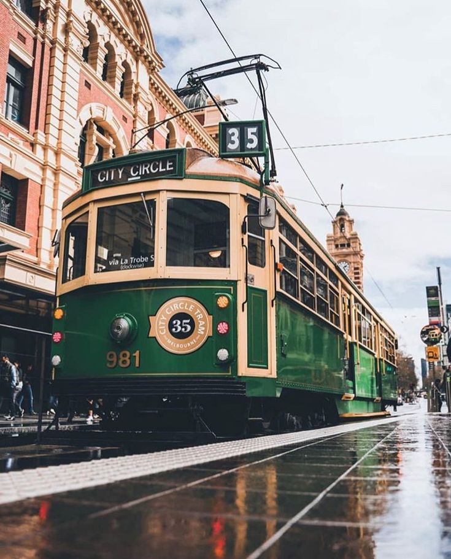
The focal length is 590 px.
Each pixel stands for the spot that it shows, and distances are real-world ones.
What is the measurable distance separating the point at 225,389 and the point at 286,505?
11.8 ft

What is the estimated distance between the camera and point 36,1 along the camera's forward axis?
697 inches

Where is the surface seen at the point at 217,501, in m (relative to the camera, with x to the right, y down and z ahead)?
(-0.04, 1.07, 2.85)

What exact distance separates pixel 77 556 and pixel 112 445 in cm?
452

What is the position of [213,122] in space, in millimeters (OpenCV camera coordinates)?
(-647, -8721, 32969)

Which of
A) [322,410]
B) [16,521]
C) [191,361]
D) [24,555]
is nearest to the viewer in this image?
[24,555]

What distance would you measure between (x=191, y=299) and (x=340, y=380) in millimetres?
5878

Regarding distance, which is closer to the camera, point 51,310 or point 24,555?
point 24,555

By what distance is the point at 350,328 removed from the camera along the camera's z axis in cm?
1318

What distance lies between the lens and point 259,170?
8.62 m

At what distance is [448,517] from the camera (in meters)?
2.57

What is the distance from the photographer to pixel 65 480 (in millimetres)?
3318

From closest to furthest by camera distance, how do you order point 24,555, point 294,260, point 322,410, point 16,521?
point 24,555 → point 16,521 → point 294,260 → point 322,410

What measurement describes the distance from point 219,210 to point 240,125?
185 cm

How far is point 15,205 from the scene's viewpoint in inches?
658

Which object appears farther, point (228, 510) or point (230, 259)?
point (230, 259)

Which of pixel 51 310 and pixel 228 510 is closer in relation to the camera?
pixel 228 510

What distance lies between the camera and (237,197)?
718cm

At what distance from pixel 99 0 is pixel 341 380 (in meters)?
15.6

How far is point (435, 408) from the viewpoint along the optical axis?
25.9m

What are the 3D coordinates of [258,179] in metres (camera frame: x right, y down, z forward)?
(0.42, -1.28, 7.60)

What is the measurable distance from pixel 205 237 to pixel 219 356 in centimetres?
145

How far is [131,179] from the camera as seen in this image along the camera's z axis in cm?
730
